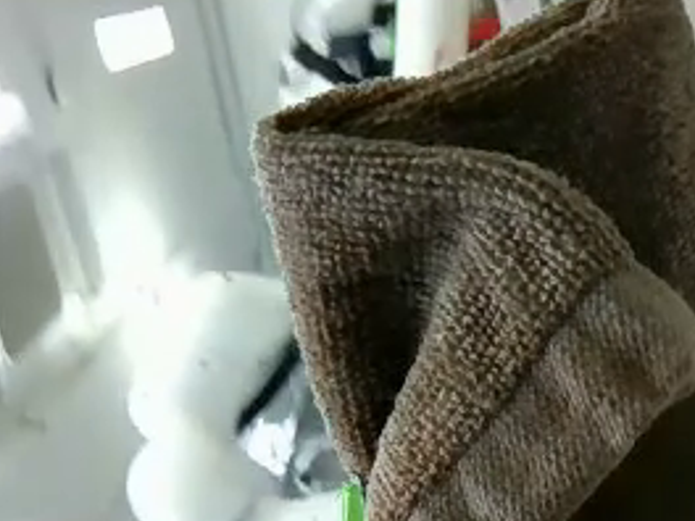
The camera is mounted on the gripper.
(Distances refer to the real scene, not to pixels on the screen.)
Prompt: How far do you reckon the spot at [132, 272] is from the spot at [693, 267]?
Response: 4.1 m

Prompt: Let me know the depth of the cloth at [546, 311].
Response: 0.1 m

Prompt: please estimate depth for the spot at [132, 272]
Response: 4.1 m

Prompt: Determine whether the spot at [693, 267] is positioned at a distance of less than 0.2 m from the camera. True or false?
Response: true

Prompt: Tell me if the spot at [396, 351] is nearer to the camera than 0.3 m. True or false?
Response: true

